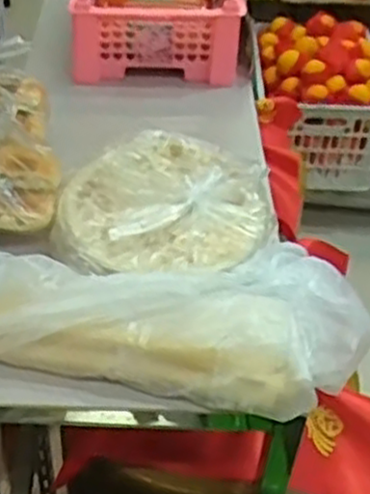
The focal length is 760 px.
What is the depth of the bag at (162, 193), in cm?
71.6
